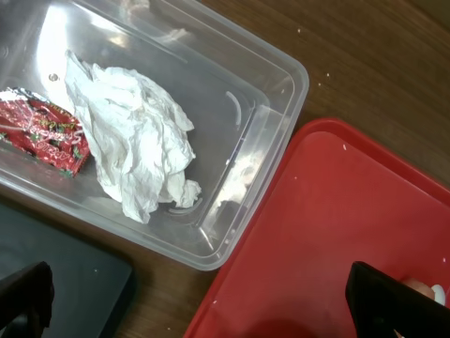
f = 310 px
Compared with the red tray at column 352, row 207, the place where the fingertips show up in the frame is lower.
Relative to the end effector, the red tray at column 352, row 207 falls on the right.
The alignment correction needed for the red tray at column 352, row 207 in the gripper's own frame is 7.2 inches right and 5.1 inches down.
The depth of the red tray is 14.4 inches.
